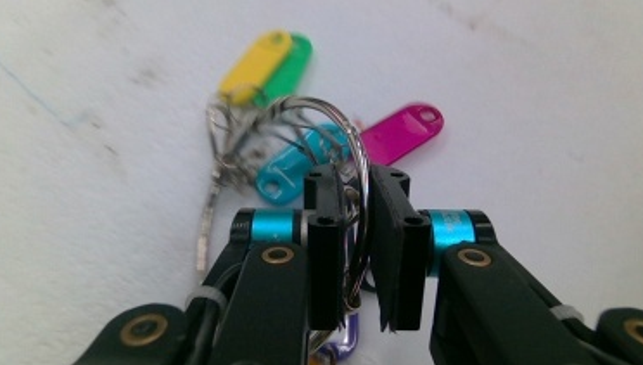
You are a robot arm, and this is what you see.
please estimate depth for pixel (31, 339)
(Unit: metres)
0.138m.
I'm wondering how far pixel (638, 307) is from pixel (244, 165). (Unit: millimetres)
173mm.
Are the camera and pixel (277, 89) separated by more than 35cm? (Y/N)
N.
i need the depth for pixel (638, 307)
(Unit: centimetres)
15.4cm.
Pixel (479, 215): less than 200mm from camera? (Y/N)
Y.
